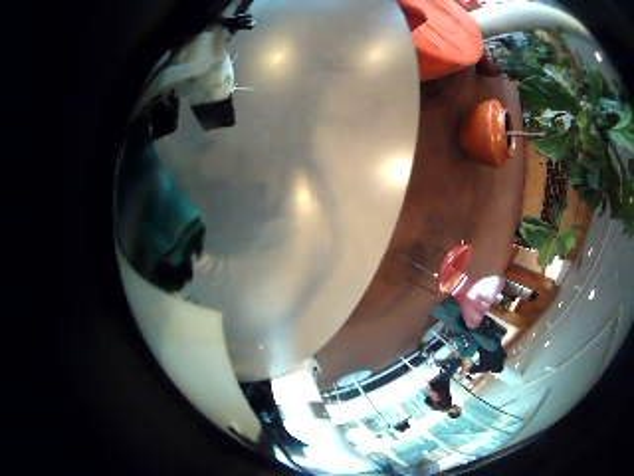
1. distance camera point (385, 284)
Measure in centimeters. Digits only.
126.8
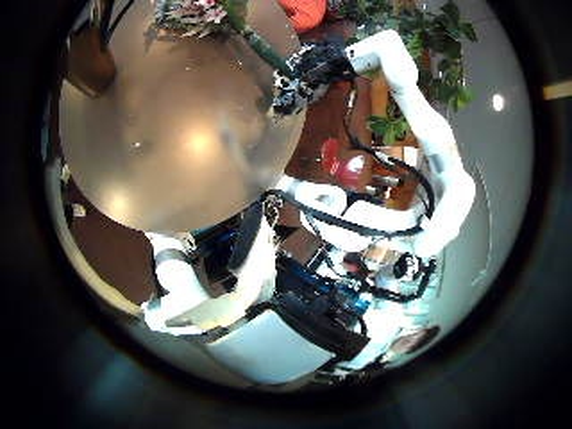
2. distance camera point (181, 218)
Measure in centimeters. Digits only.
25.7
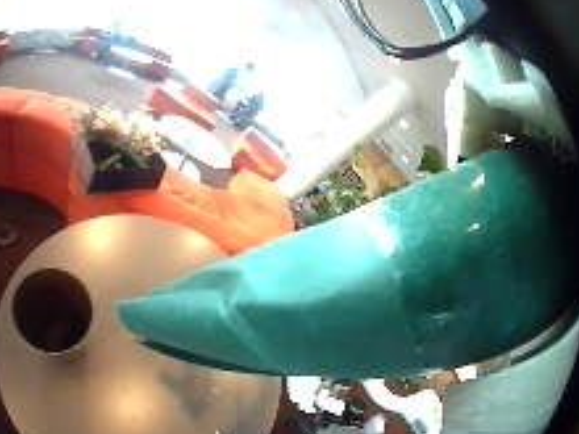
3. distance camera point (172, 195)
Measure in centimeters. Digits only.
90.1
